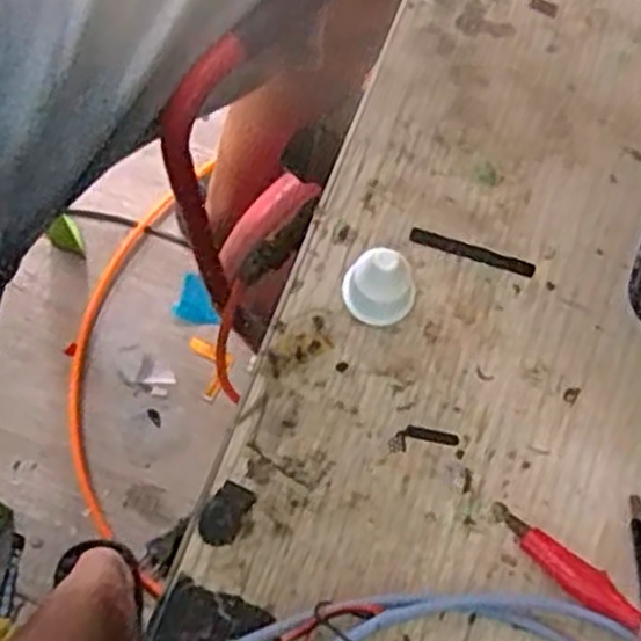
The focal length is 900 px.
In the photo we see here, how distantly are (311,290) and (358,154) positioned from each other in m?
0.045

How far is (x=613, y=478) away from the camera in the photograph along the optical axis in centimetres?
24.1

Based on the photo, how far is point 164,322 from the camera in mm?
1029

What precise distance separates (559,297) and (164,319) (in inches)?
32.01

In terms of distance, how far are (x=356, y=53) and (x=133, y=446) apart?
0.511 meters

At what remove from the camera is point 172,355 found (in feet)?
3.331

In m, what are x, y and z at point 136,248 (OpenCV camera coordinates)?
(-0.216, -0.084, 1.052)

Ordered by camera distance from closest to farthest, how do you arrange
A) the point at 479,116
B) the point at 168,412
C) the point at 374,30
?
the point at 479,116 < the point at 374,30 < the point at 168,412

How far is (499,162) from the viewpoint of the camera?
268 mm

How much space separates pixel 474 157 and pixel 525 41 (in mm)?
45

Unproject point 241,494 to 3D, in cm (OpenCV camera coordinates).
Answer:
(-2.1, 4.5, 23.7)

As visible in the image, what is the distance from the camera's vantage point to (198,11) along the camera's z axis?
0.551 m

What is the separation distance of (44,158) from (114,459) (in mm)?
519

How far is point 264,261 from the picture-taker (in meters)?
0.679

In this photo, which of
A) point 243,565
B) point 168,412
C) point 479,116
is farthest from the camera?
point 168,412

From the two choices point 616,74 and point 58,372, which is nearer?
point 616,74

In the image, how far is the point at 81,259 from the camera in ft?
3.435

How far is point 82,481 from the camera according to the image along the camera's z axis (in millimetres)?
978

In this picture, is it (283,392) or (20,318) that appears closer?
(283,392)

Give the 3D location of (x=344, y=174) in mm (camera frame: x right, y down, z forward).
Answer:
(7, -43, 266)

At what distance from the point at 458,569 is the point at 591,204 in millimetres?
111

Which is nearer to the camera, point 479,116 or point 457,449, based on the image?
point 457,449

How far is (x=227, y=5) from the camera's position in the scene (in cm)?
55.9
